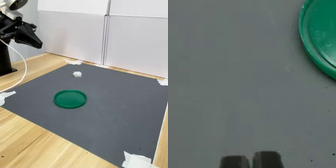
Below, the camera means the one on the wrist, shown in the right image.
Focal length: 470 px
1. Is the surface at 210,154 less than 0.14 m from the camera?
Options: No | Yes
No
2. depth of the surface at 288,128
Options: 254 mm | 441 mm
254 mm
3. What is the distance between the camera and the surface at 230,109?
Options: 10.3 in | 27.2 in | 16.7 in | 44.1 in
10.3 in
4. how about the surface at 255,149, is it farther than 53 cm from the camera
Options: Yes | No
No
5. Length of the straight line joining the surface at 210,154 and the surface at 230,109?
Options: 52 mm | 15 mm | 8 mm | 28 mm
28 mm
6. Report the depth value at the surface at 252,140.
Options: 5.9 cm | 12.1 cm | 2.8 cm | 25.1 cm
25.1 cm
